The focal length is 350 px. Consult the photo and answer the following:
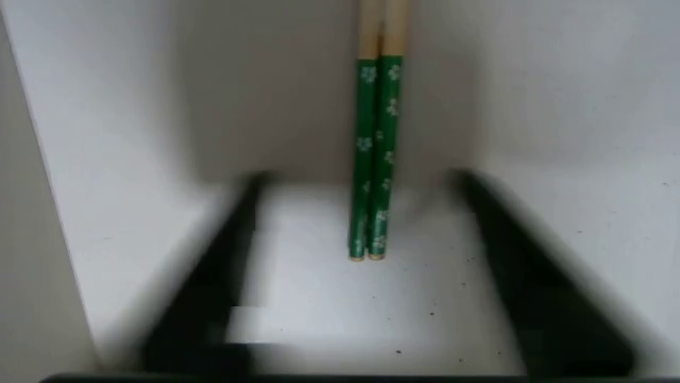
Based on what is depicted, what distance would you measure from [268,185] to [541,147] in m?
0.095

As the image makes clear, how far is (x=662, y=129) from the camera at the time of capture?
0.115m

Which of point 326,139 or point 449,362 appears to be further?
point 449,362

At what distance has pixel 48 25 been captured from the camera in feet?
0.327

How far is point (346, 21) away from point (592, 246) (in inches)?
4.86

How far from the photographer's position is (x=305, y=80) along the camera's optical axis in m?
0.108

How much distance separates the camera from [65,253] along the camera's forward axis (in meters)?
0.138

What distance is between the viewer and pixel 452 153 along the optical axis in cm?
11.7

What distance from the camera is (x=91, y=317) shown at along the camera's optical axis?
154mm

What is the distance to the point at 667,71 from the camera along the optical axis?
10.8cm

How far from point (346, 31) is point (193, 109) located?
5.4cm

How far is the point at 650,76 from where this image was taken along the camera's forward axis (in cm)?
10.8

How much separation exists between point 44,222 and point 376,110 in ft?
0.421

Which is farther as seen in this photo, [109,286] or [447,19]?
[109,286]

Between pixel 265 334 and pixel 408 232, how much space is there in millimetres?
80

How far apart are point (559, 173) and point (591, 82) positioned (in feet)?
0.102

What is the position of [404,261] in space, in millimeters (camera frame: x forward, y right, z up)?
(135, 26, -27)

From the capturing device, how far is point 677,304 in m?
0.146

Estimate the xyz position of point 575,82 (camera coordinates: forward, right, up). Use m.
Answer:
(0.108, 0.075, 0.034)

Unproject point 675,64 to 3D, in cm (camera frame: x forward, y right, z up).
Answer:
(10.7, 10.5, 3.9)

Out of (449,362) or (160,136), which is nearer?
(160,136)
